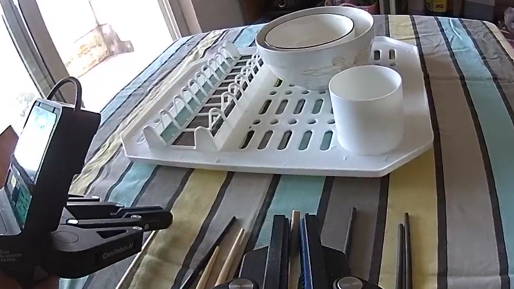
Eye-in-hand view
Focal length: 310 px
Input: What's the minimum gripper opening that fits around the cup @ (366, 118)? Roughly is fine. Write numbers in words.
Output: Six centimetres
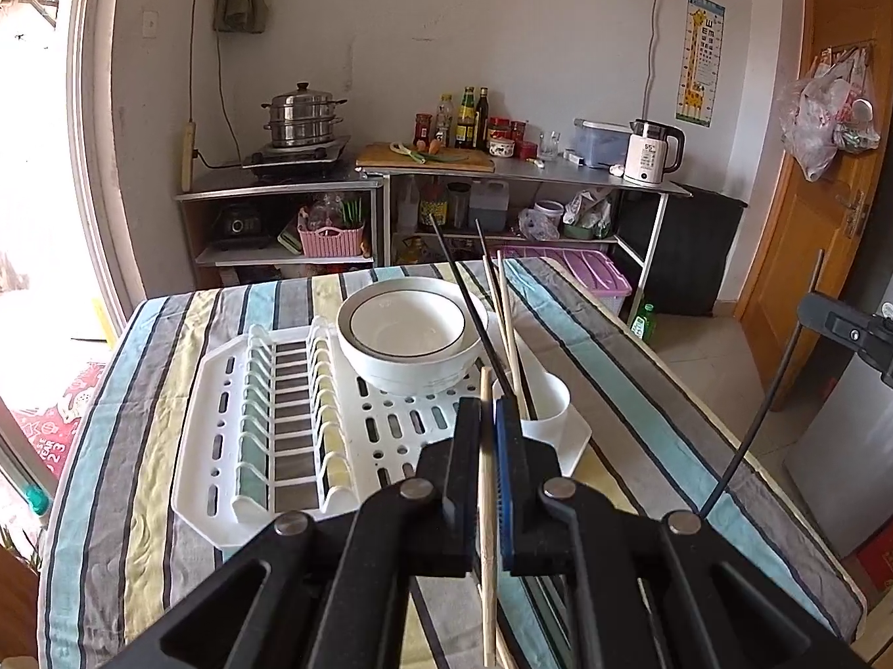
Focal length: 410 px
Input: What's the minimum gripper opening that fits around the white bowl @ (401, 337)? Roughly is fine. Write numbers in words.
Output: Thirteen centimetres
